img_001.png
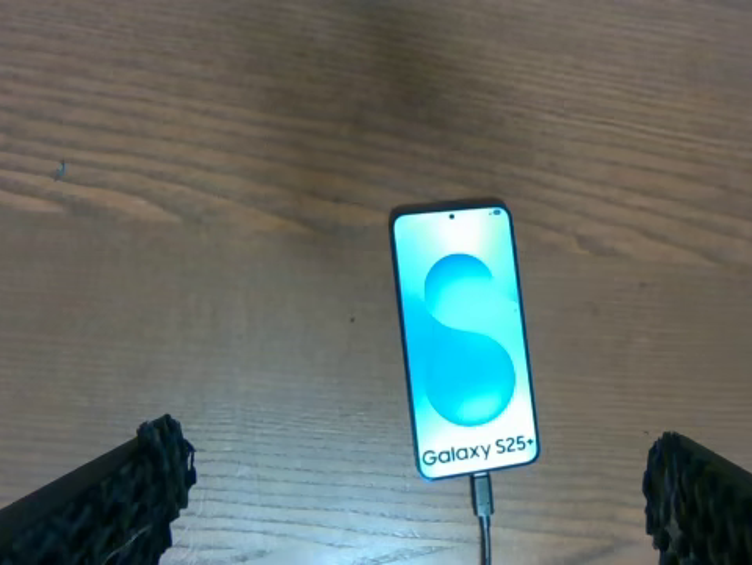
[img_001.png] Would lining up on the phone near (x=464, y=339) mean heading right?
Yes
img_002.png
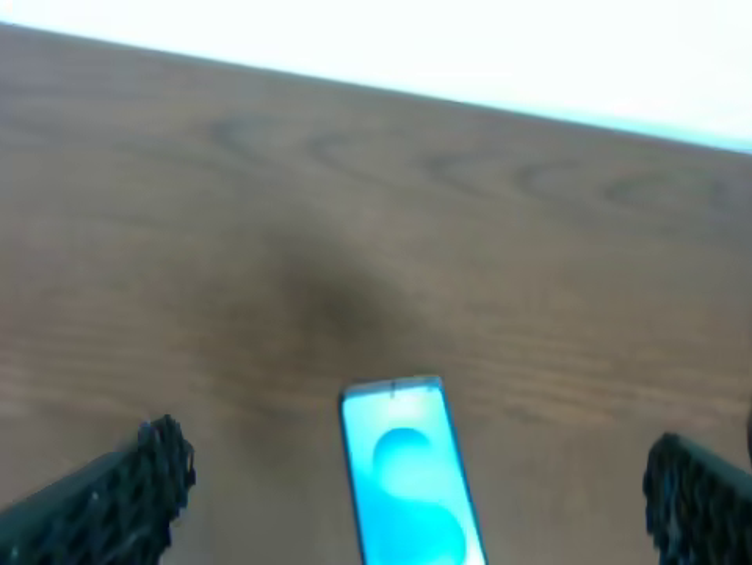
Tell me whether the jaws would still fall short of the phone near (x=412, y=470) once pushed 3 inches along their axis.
Yes
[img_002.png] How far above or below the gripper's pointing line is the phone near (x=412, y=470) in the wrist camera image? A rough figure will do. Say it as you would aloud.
Seven inches down
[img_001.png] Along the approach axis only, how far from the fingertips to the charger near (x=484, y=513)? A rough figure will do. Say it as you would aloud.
Five inches
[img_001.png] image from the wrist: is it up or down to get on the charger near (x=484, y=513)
Down
